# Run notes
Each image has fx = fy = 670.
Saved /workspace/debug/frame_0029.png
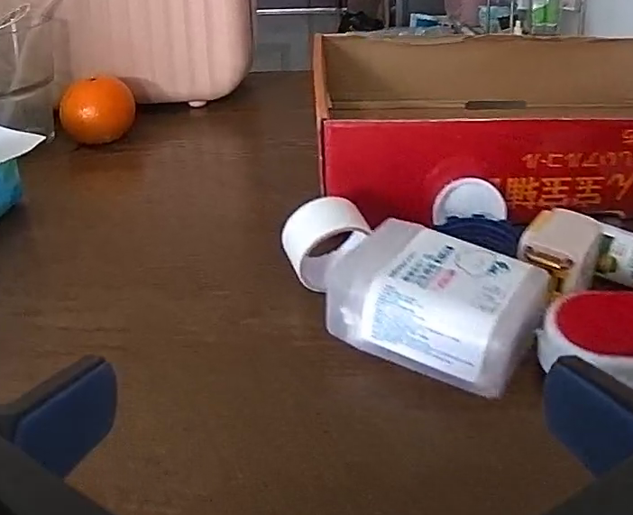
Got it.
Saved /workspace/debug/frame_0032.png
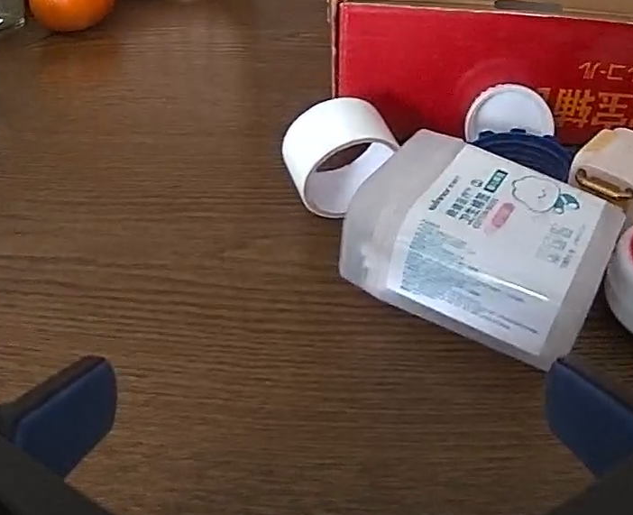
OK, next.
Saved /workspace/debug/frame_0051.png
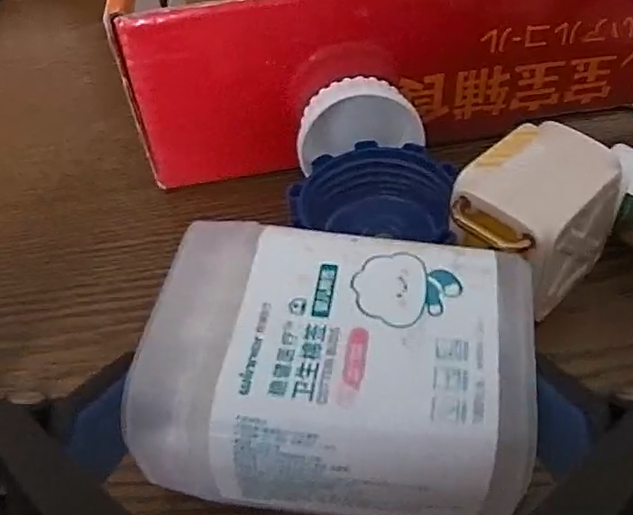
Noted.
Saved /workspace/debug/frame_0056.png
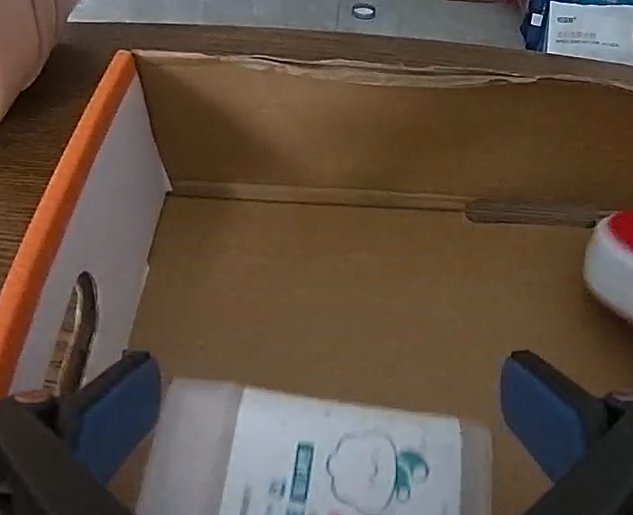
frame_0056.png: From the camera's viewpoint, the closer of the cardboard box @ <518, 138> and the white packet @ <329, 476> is the white packet.
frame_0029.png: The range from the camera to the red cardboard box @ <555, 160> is 38.3 cm.
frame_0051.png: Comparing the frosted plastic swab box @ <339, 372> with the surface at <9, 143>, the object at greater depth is the surface at <9, 143>.
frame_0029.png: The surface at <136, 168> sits 50.8 cm from the camera.
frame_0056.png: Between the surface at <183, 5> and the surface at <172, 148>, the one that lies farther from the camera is the surface at <183, 5>.
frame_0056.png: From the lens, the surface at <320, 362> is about 23.2 cm away.
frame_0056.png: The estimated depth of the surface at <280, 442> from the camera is 16.2 cm.
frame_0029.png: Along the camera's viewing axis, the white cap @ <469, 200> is 38.2 cm out.
